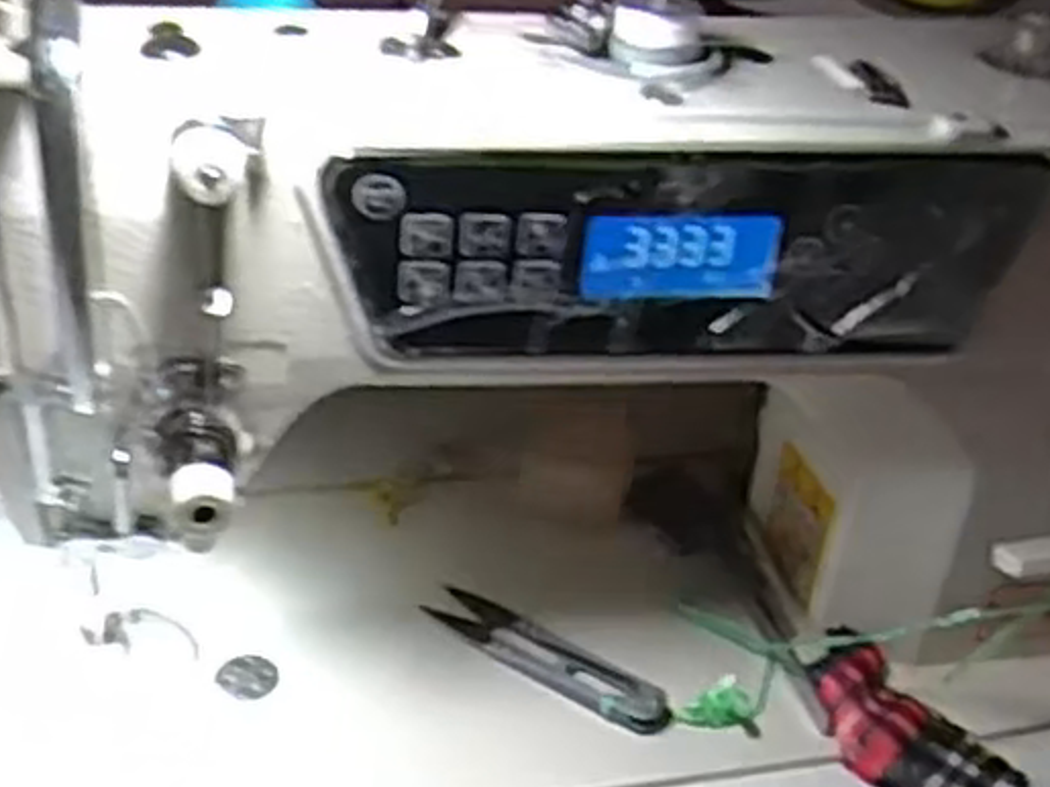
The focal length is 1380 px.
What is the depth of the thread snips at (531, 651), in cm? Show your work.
Endpoints: (424, 606), (662, 730)
True span ≈ 9.7 cm
Apparent span = √((662 - 424)² + (730 - 606)²) = 268 px
Distance from the camera = focal length · true span / apparent span = 1380 · 9.7 / 268 = 49.9 cm
